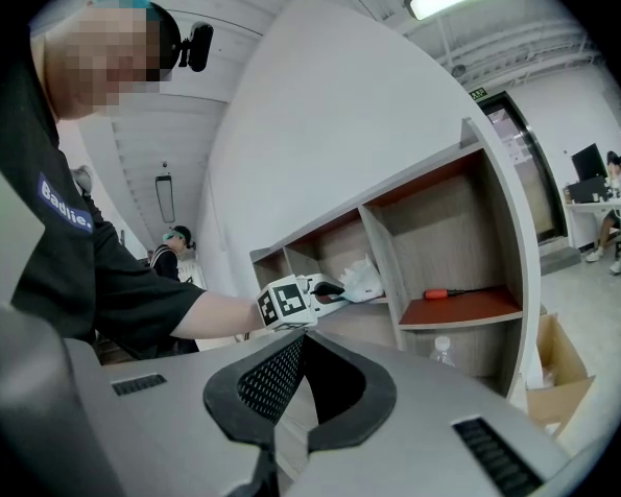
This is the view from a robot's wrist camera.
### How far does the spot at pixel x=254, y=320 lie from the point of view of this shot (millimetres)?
291 millimetres

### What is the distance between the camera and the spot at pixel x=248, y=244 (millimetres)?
1070 millimetres

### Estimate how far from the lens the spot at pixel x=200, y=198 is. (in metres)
2.171 metres

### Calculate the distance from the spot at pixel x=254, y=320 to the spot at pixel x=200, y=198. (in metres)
2.674 metres

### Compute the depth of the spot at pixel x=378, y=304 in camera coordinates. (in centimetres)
45.6 centimetres

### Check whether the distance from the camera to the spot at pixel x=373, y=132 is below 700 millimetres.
yes

